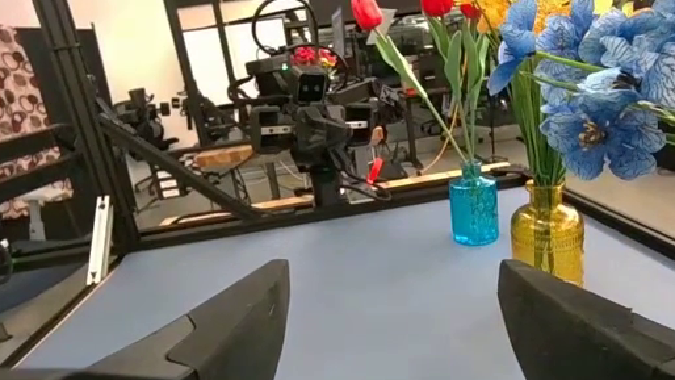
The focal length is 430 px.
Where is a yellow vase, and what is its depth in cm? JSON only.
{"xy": [548, 224], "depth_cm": 36.7}
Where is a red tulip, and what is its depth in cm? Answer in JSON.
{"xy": [364, 7], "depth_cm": 53.8}
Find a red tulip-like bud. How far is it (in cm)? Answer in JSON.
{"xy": [469, 9], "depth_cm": 37.5}
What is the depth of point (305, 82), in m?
0.60
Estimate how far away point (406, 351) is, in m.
0.38
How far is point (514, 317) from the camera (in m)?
0.10
